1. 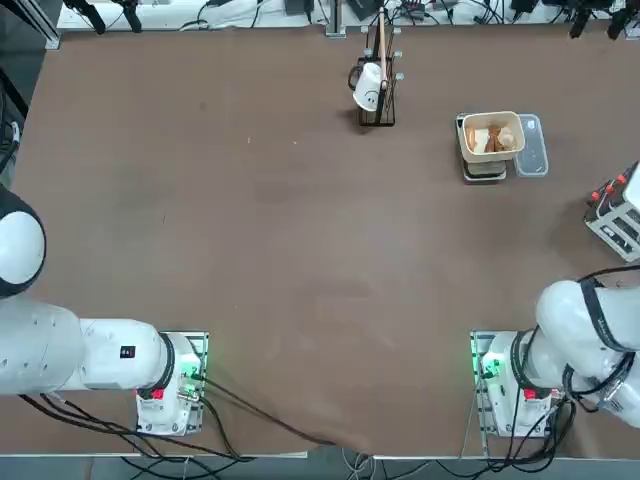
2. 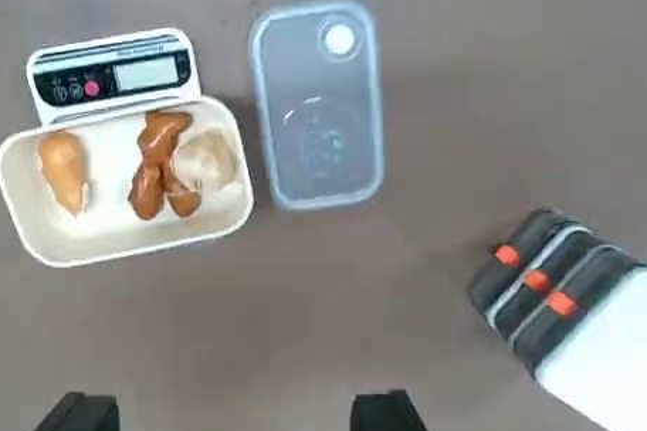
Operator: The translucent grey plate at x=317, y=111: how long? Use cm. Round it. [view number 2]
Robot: 19 cm.
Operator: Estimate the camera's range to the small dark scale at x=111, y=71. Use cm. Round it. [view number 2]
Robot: 49 cm.
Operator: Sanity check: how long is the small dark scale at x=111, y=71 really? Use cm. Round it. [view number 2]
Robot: 15 cm.
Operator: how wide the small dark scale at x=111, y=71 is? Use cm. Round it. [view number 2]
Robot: 6 cm.
